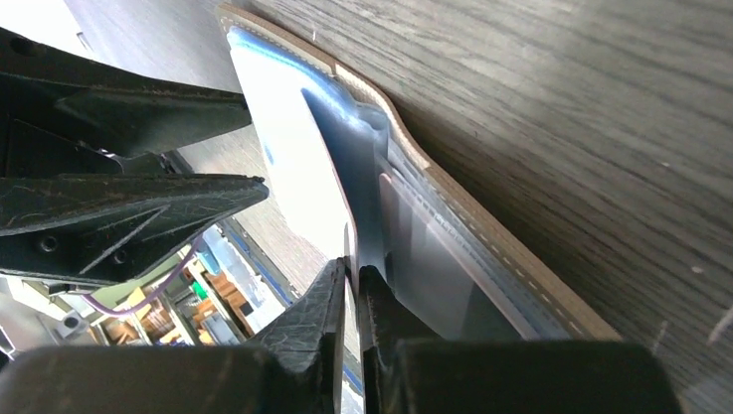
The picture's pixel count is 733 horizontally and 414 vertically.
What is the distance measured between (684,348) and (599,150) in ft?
0.130

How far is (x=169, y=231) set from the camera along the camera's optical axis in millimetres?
178

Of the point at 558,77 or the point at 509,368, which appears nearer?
the point at 509,368

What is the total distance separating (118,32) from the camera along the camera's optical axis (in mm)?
362

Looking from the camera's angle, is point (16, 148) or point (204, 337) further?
point (204, 337)

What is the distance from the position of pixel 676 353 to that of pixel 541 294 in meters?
0.025

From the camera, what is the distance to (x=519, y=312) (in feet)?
0.292

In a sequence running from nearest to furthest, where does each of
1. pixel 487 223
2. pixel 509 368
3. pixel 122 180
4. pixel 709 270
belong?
pixel 509 368 < pixel 709 270 < pixel 487 223 < pixel 122 180

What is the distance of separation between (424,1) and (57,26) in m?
0.786

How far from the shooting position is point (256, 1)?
130 mm

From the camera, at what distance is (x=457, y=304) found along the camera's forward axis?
0.106 metres

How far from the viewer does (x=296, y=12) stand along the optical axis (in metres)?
0.115

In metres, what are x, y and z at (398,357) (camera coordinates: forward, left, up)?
(0.038, -0.003, -0.013)

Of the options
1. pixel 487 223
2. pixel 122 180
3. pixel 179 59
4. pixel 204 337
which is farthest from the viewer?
pixel 204 337

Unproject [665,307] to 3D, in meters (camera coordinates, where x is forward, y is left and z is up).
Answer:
(0.073, -0.051, -0.017)

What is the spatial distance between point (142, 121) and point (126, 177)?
0.036m

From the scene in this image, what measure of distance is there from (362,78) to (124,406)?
0.090m

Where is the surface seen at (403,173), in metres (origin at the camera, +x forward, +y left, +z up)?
(0.103, -0.009, 0.008)

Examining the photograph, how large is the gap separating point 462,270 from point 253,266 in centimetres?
42.6

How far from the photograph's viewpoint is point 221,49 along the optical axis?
0.592 feet

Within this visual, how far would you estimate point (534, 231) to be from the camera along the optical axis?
3.48 inches

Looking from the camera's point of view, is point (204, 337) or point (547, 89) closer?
point (547, 89)

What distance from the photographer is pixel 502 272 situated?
0.289 feet
